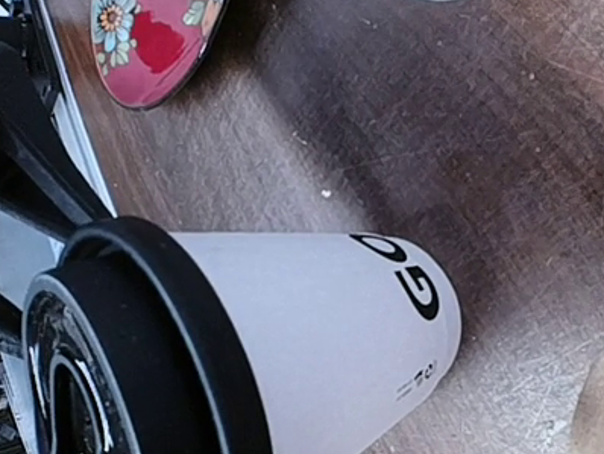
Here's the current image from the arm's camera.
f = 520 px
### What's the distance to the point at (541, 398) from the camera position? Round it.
6 inches.

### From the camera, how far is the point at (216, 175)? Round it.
10 inches.

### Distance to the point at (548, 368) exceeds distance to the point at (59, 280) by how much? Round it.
2 inches.

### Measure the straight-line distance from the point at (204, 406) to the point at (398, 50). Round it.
6 inches.

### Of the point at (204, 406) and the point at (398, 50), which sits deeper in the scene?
The point at (398, 50).

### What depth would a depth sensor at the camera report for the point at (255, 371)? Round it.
4 inches.

